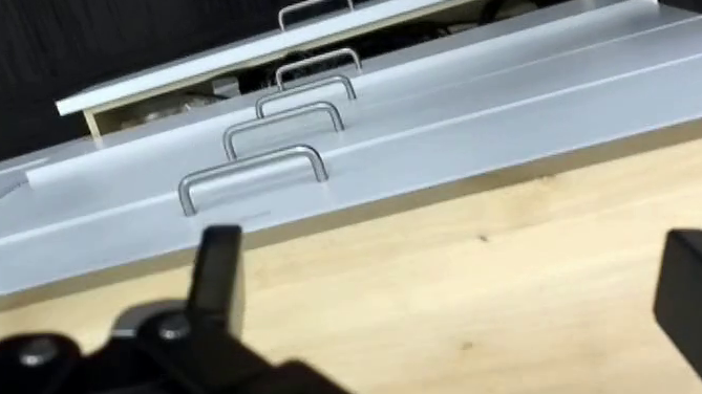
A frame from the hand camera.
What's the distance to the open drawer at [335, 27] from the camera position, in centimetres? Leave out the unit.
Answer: 102.3
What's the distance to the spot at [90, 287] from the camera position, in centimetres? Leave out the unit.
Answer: 45.3
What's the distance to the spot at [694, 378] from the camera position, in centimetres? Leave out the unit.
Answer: 43.9
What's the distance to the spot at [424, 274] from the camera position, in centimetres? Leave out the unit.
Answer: 43.0
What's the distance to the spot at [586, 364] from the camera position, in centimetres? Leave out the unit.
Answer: 44.1
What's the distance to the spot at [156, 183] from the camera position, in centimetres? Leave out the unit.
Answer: 68.6
